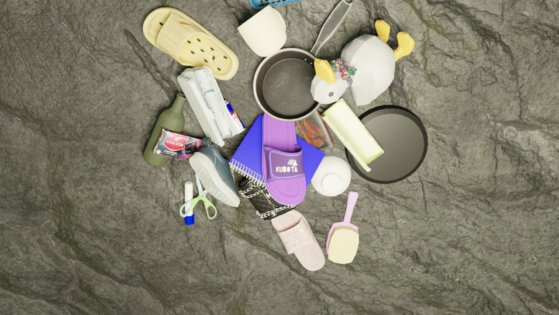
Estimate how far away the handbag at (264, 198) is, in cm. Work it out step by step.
Edges: (241, 176), (293, 209)
Real span parallel to the image plane ≈ 17.1 cm
Apparent span = √((293 − 241)² + (209 − 176)²) = 62 px
Focal length ≈ 400 px
Depth = focal length × real span ÷ apparent span = 400 × 17.1 ÷ 62 = 110.3 cm
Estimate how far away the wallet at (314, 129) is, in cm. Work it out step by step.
Edges: (307, 116), (323, 150)
Real span parallel to the image plane ≈ 10.1 cm
Apparent span = √((323 − 307)² + (150 − 116)²) = 38 px
Depth = focal length × real span ÷ apparent span = 400 × 10.1 ÷ 38 = 106.3 cm
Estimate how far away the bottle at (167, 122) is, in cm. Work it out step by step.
Edges: (183, 93), (151, 164)
Real span parallel to the image plane ≈ 21.0 cm
Apparent span = √((183 − 151)² + (164 − 93)²) = 78 px
Depth = focal length × real span ÷ apparent span = 400 × 21.0 ÷ 78 = 107.7 cm
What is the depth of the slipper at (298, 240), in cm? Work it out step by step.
Edges: (285, 213), (316, 270)
Real span parallel to the image plane ≈ 19.6 cm
Apparent span = √((316 − 285)² + (270 − 213)²) = 65 px
Depth = focal length × real span ÷ apparent span = 400 × 19.6 ÷ 65 = 120.6 cm
